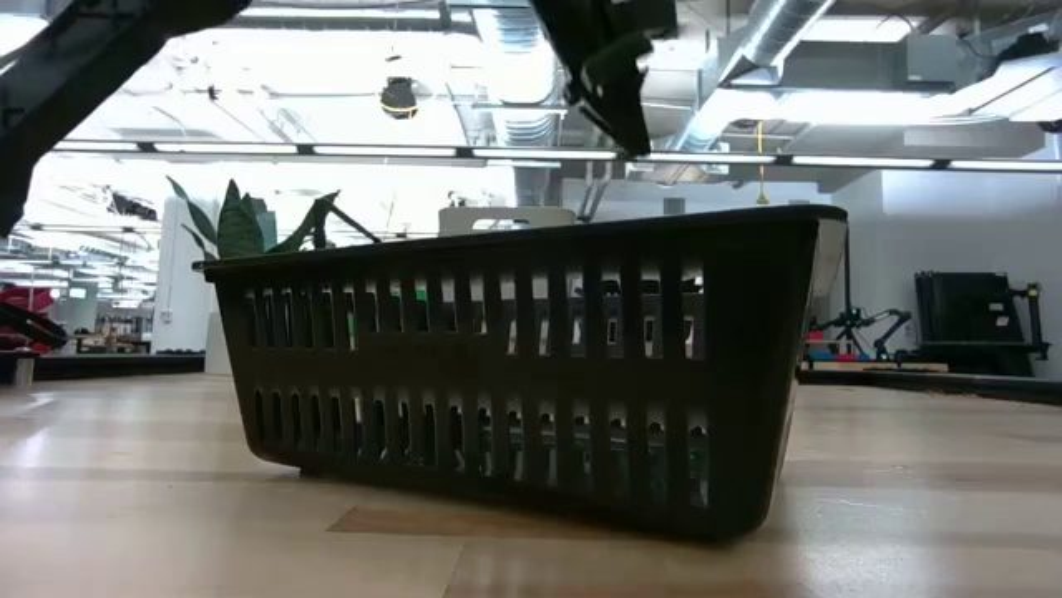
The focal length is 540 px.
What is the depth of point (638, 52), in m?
0.411
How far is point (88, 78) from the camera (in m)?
0.394
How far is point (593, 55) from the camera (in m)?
0.413
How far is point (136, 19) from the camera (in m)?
0.395
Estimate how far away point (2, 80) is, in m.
0.376
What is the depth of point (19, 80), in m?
0.377
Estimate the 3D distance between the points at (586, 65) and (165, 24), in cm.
32.4
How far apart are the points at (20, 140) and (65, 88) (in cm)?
4.8
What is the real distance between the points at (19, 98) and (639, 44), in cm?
44.3
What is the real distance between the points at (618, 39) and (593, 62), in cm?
2.5
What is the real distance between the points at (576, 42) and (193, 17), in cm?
30.9
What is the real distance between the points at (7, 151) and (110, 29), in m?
0.113
